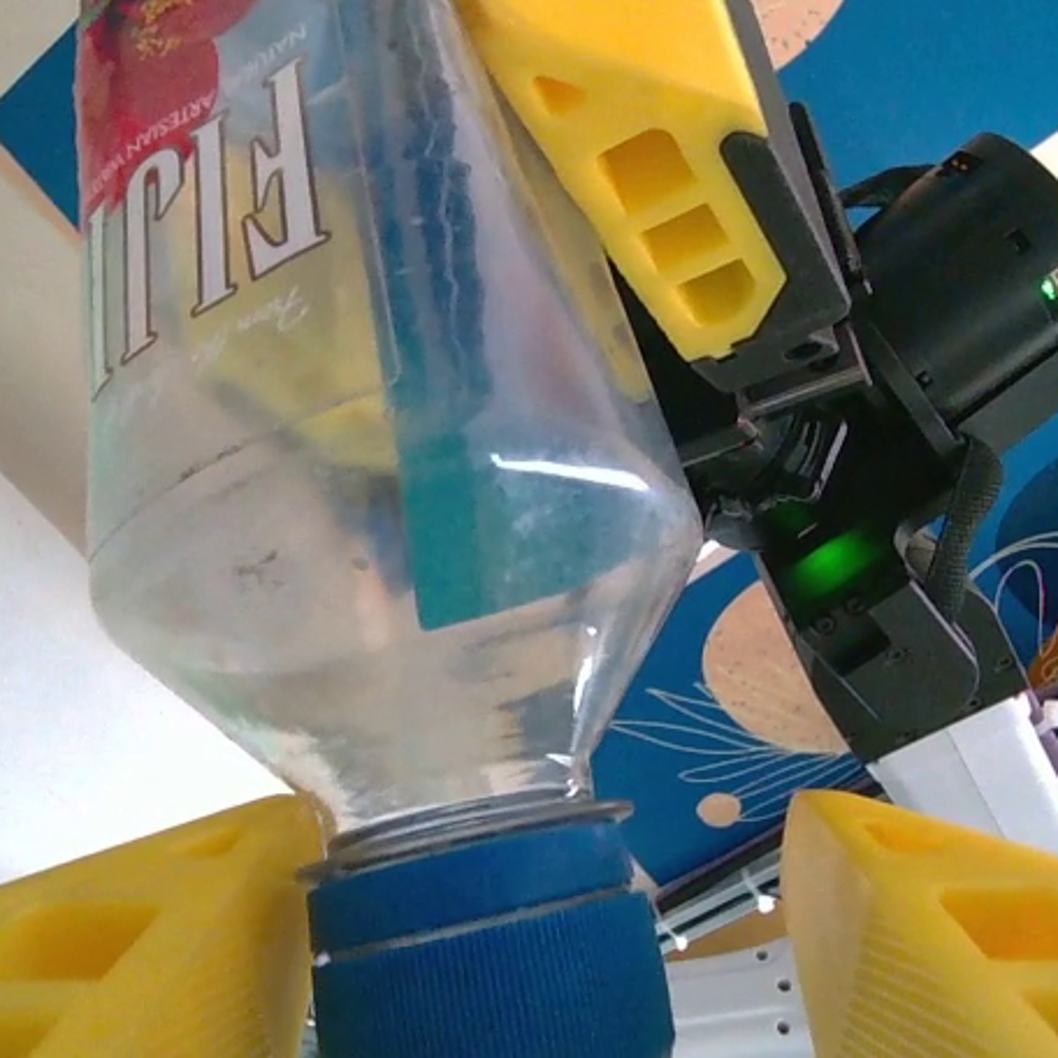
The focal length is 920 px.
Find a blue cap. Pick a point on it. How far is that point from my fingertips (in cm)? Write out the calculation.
Where the fingertips would meet: at (552, 839), depth: about 9.4 cm
Blue cap: at (476, 966), depth: about 7.1 cm
Forward = object depth - fingertip depth = 7.1 - 9.4 = -2.3 cm
Right of the fingertips: about -0.6 cm
Down from the fingertips: about 0.2 cm
Distance = sqrt(forward^2 + right^2 + down^2) = sqrt((-2.3)^2 + (-0.6)^2 + 0.2^2) = 2.4 cm
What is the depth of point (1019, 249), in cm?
21.1
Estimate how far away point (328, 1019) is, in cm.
7.4
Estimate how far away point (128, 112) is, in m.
0.10
